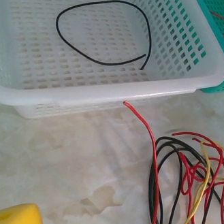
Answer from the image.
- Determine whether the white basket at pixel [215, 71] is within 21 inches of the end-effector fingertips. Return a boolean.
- true
